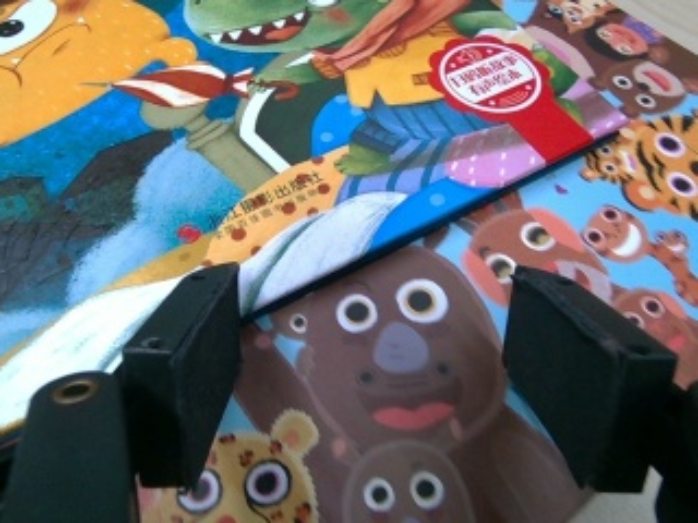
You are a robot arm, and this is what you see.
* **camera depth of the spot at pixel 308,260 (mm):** 99
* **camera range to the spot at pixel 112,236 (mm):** 96
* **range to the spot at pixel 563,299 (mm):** 78
